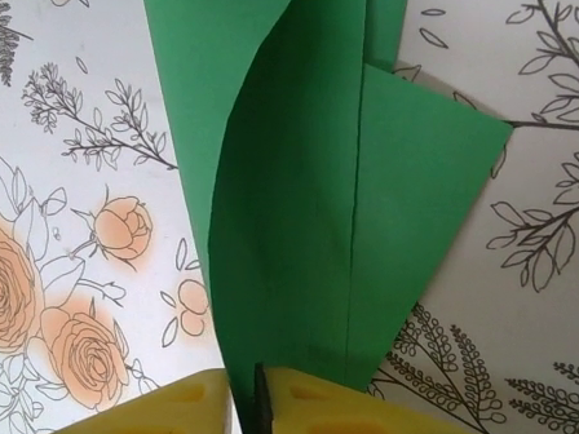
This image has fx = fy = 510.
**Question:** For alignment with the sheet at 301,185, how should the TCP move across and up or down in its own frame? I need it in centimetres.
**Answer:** 1.1 cm right and 3.3 cm up

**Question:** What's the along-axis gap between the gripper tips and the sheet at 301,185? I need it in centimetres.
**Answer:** 2.0 cm

